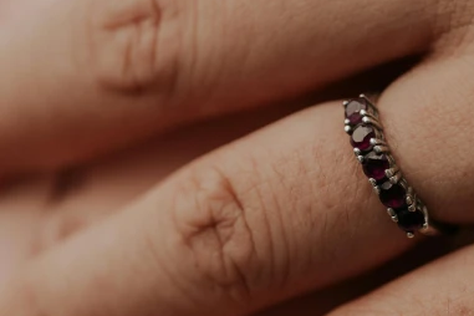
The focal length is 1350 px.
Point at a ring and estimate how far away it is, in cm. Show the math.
Location: (385, 168)
Edge pixels: (348, 101), (418, 232)
Size in pixels = √((418 - 348)² + (232 - 101)²) = 149 px
Real size ≈ 1.6 cm
Distance = focal length × real size / size in pixels = 1350 × 1.6 / 149 = 14.5 cm
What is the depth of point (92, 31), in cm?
16.1
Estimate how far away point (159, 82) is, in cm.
15.7
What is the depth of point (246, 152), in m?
0.153
